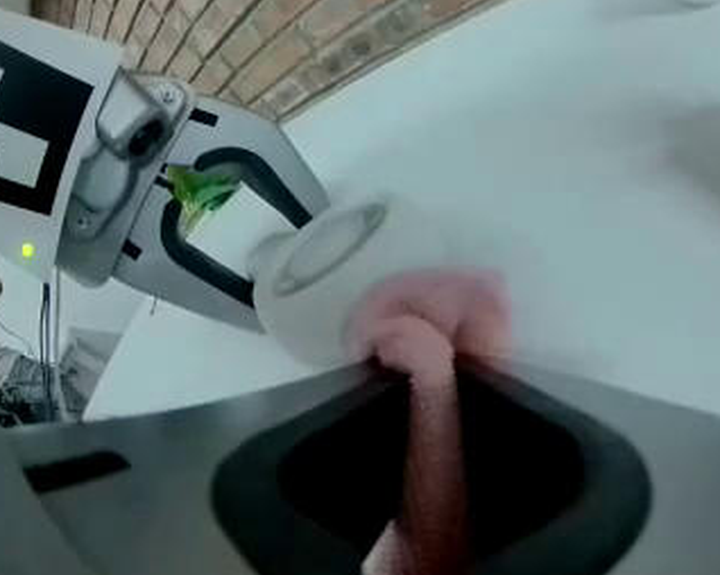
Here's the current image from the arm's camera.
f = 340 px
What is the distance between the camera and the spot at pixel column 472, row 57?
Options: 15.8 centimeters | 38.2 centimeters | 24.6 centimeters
24.6 centimeters
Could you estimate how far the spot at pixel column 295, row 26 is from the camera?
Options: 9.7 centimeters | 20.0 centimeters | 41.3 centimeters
41.3 centimeters
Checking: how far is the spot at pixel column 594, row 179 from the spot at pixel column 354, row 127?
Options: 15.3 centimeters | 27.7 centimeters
27.7 centimeters
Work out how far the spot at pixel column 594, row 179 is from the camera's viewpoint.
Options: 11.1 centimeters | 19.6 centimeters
11.1 centimeters
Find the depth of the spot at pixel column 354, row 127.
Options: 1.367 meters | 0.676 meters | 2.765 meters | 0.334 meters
0.334 meters
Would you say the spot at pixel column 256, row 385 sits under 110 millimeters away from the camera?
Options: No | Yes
No
